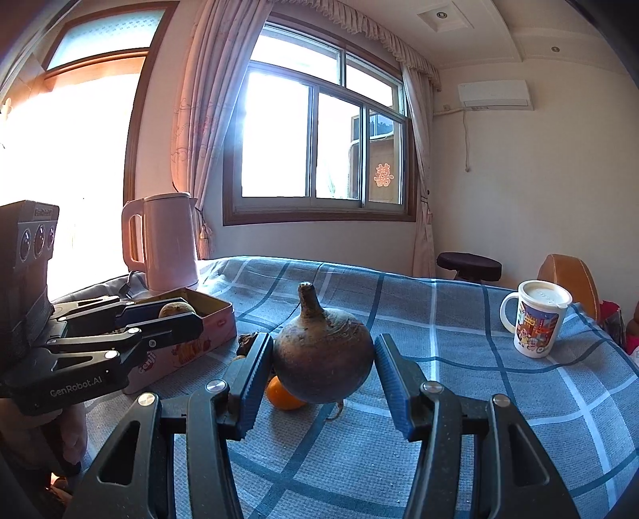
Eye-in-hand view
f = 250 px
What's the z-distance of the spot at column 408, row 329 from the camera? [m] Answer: 0.37 m
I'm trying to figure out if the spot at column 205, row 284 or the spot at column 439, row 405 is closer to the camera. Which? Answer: the spot at column 439, row 405
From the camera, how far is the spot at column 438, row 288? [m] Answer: 0.42 m
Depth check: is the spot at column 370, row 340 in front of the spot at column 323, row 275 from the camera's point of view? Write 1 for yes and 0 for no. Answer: 1
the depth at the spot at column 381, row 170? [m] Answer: 2.07 m
